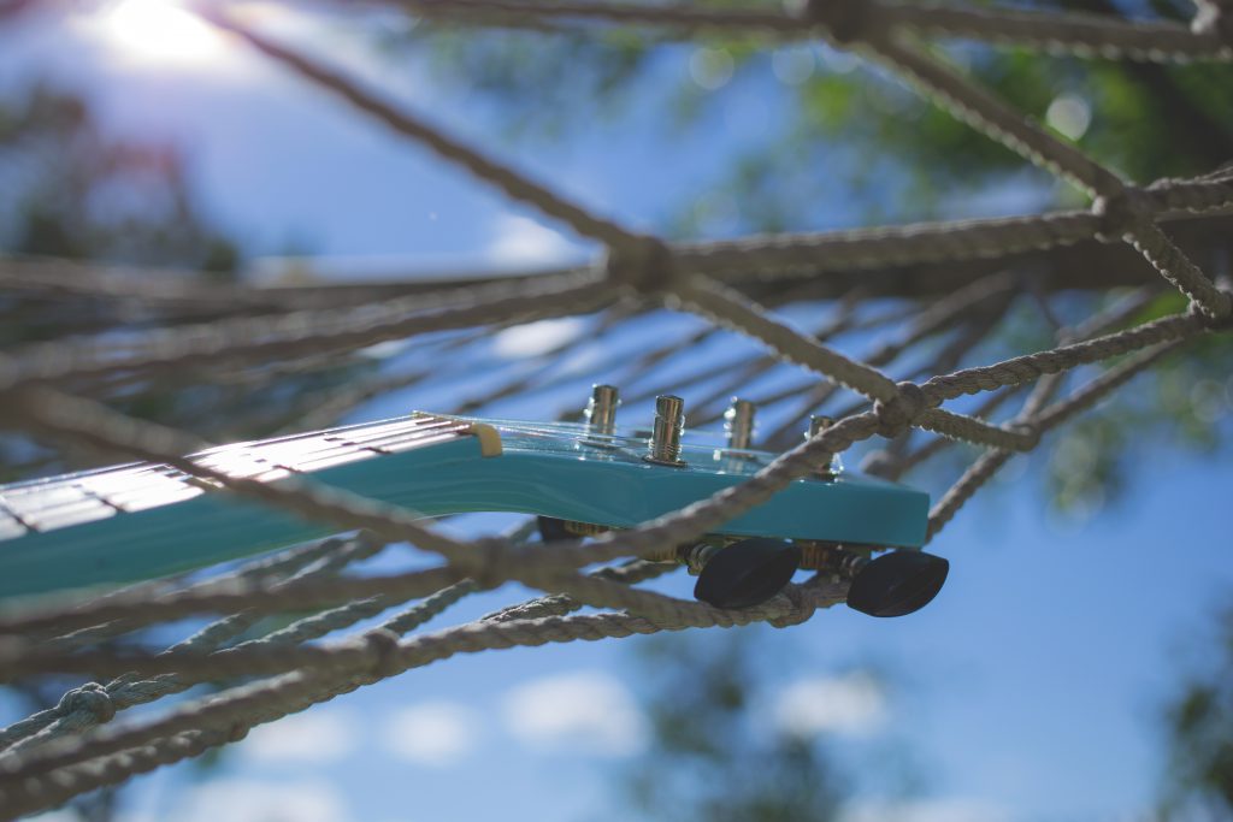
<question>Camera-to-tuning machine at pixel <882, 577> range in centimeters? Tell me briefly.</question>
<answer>About 45.8cm.</answer>
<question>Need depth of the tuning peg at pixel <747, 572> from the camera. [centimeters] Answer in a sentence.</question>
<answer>The depth is 43.7cm.</answer>
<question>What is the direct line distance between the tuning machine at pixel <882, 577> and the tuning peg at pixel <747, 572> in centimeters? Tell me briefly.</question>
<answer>Approximately 4.2cm.</answer>
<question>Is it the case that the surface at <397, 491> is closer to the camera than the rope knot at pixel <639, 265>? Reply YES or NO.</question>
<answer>NO</answer>
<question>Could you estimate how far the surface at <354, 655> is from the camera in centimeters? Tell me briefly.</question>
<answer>Depth: 38.8cm.</answer>
